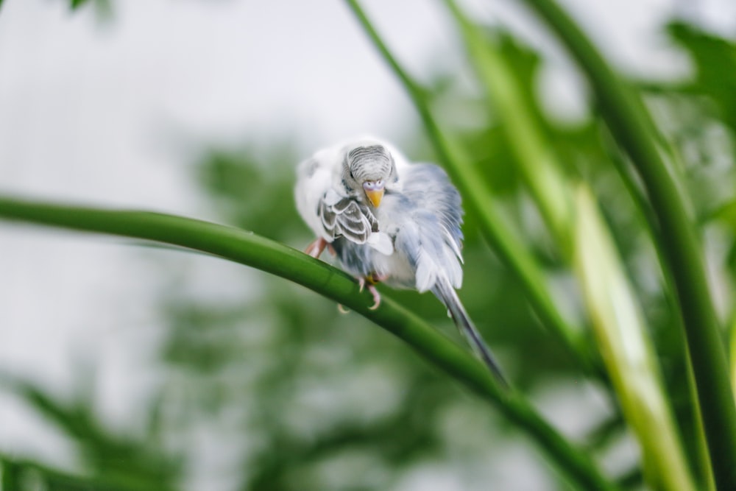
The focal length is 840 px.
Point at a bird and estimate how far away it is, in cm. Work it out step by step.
Location: (389, 224)
Opposite edges: (316, 152), (506, 386)
Apparent size = sqrt((506 - 316)**2 + (386 - 152)**2) = 301 px
Physical size ~ 11.5 cm
Depth = focal length * physical size / apparent size = 840 * 11.5 / 301 = 32.1 cm
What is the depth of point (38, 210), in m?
0.282
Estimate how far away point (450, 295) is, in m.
0.317
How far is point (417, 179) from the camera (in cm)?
33.1
